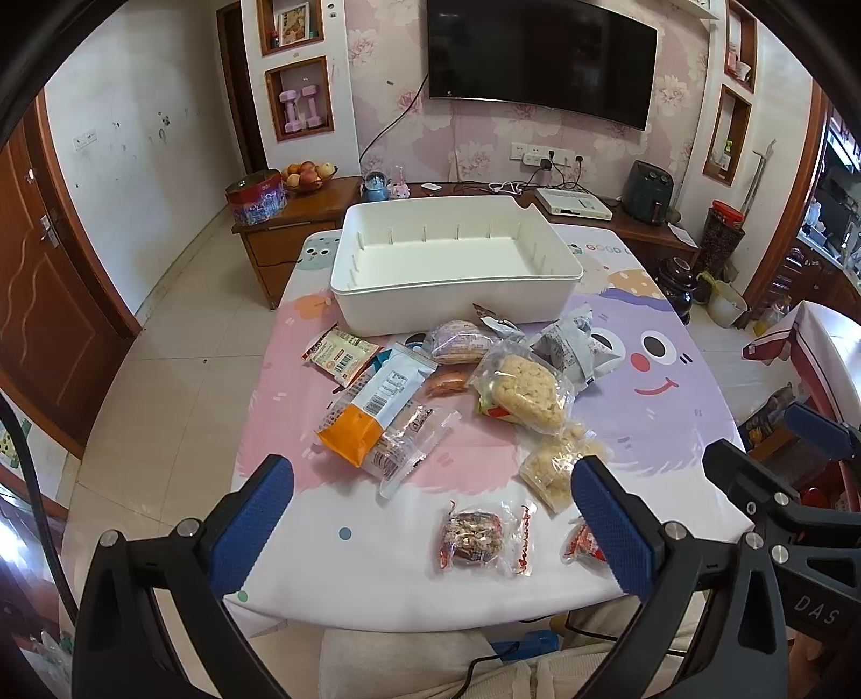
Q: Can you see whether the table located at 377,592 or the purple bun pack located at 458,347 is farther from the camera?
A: the purple bun pack
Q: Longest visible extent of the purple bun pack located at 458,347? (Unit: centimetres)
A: 8.1 cm
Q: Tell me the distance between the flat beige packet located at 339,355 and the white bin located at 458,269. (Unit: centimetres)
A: 24.1 cm
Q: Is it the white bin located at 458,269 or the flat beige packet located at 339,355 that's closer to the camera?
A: the flat beige packet
